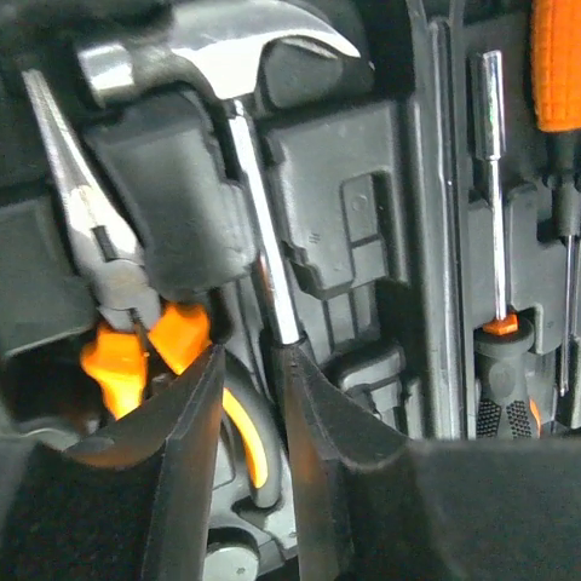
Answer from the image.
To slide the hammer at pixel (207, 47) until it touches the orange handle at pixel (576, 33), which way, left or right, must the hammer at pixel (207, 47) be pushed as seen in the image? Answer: Right
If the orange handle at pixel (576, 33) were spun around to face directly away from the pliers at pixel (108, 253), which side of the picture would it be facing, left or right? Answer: Right
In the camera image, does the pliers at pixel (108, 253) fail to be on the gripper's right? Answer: Yes
